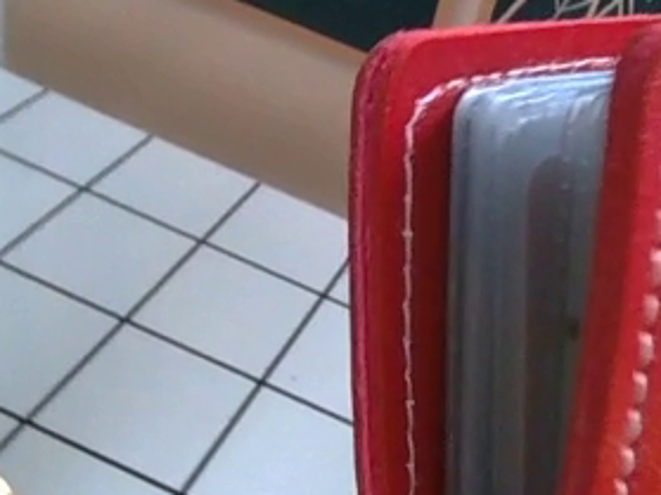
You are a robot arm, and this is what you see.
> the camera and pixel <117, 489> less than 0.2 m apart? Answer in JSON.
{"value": false}
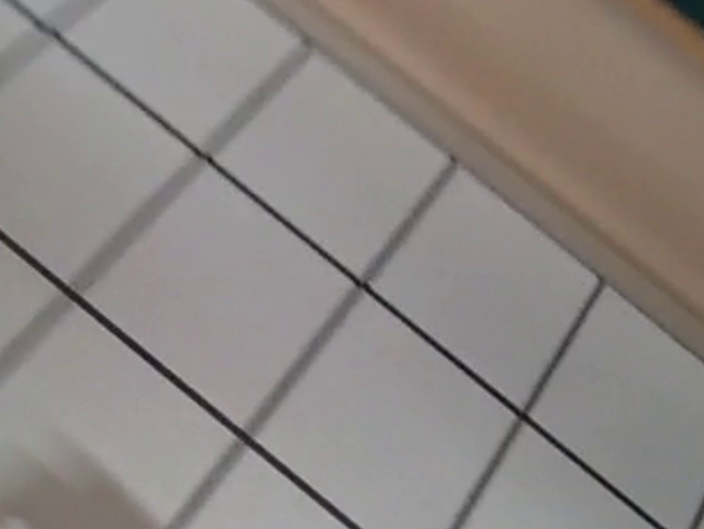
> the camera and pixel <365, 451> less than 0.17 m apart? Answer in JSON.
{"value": false}
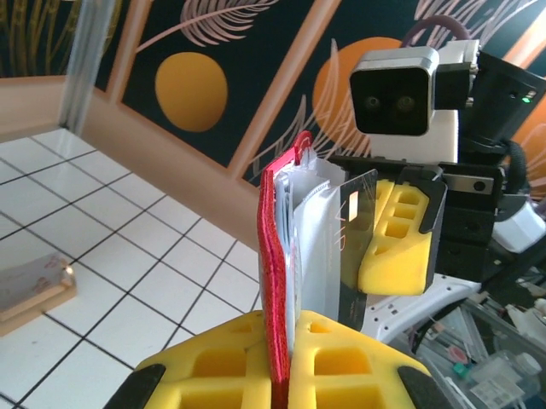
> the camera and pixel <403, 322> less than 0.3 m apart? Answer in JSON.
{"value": false}
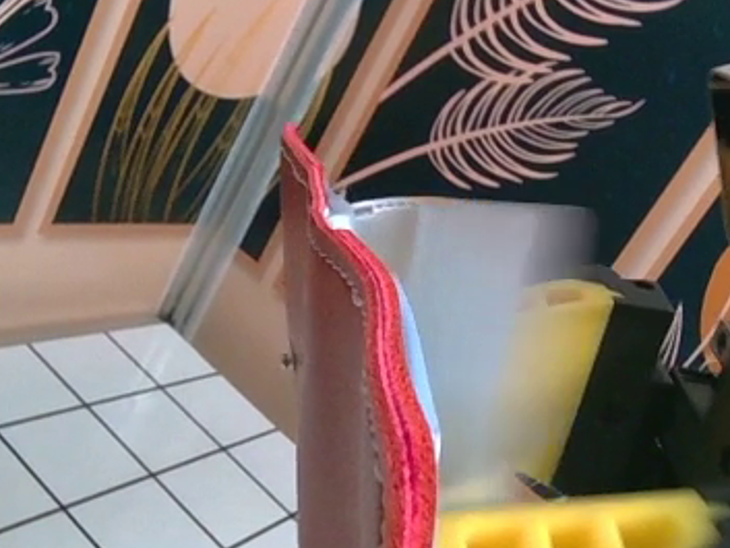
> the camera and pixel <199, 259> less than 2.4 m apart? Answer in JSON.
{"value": true}
